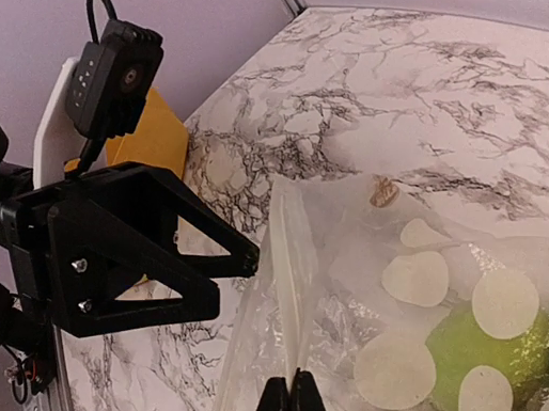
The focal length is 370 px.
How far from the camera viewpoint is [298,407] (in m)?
0.075

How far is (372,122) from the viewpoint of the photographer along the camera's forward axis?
0.370 m

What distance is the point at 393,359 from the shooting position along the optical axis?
0.710 feet

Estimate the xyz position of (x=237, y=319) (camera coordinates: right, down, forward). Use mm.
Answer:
(-33, 102, 319)

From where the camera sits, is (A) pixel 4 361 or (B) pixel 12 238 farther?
(A) pixel 4 361

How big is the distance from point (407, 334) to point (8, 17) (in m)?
0.699

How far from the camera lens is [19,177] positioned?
184mm

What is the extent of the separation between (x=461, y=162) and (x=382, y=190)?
0.241 feet

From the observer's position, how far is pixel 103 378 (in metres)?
0.368

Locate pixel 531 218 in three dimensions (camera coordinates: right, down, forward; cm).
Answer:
(18.7, 0.9, 22.3)

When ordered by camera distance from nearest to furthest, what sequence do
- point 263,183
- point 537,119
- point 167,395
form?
point 537,119, point 167,395, point 263,183

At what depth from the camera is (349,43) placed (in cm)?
48.6

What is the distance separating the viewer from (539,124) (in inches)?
10.06

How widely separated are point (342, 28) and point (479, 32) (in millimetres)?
228

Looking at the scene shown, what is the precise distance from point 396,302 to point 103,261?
0.189m

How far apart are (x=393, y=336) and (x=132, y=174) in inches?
7.52

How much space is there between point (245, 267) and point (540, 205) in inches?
8.54

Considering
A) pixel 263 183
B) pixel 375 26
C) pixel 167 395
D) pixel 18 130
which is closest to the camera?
pixel 167 395

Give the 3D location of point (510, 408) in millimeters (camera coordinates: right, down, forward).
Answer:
(132, 114, 155)

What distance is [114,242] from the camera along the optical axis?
0.138 meters

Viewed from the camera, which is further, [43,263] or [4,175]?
[4,175]

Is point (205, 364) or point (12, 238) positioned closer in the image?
point (12, 238)

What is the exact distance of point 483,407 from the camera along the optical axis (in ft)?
0.542
